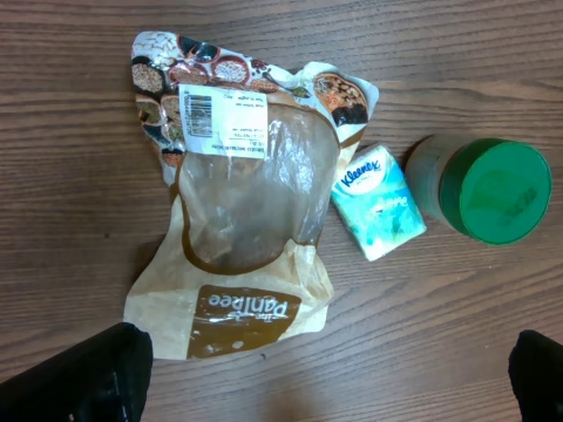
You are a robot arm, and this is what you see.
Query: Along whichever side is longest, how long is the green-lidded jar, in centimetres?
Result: 9.6 cm
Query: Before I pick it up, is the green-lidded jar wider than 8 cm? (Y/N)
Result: N
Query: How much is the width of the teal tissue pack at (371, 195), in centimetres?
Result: 5.3 cm
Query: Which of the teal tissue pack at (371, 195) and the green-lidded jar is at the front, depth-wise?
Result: the green-lidded jar
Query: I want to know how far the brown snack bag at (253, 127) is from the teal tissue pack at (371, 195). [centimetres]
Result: 9.9 cm
